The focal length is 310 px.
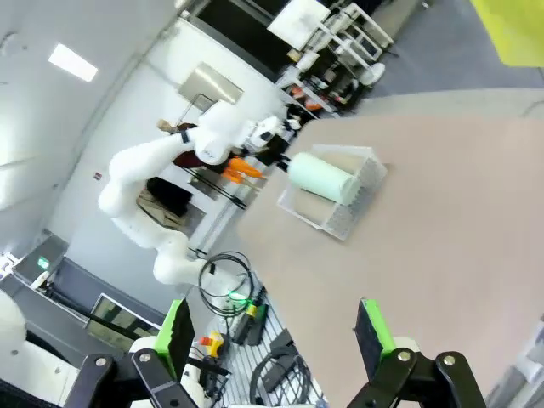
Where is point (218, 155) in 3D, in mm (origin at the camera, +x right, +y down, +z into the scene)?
(-143, -162, 803)

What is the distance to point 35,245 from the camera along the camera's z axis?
373.5 centimetres

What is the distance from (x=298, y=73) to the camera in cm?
303.3

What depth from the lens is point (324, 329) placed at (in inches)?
22.35

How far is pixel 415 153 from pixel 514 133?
238 mm

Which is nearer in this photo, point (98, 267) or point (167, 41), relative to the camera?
point (167, 41)

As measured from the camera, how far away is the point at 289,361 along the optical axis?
78.9 cm

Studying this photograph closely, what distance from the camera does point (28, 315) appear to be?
95.43 inches

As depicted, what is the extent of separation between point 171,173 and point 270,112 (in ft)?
5.606

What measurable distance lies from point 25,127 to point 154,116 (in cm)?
210.2

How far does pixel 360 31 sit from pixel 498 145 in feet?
11.049

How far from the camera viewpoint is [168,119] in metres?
4.113

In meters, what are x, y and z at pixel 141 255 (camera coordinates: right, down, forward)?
(-2.004, 0.599, 4.420)

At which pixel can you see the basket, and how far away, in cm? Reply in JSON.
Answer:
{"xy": [344, 219], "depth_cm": 65.5}

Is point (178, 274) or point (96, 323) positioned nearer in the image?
point (178, 274)

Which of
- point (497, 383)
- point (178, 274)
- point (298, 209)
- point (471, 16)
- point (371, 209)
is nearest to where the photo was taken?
point (497, 383)

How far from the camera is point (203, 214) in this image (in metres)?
4.432

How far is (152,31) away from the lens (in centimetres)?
345.9
